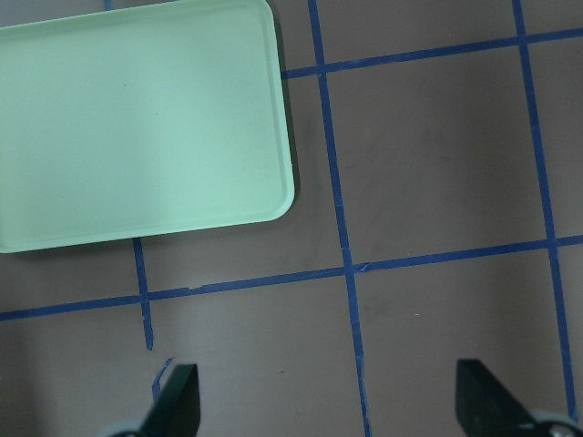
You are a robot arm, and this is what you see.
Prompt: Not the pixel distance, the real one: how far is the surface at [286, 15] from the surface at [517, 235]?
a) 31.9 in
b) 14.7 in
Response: b) 14.7 in

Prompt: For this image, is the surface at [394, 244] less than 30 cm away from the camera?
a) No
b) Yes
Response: a) No

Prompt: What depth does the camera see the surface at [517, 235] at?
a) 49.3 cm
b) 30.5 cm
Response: a) 49.3 cm

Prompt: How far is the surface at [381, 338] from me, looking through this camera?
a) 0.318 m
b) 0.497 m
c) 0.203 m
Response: b) 0.497 m

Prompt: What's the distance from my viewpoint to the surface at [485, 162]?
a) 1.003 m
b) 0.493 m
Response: b) 0.493 m

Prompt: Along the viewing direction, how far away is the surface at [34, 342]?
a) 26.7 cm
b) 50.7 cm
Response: b) 50.7 cm

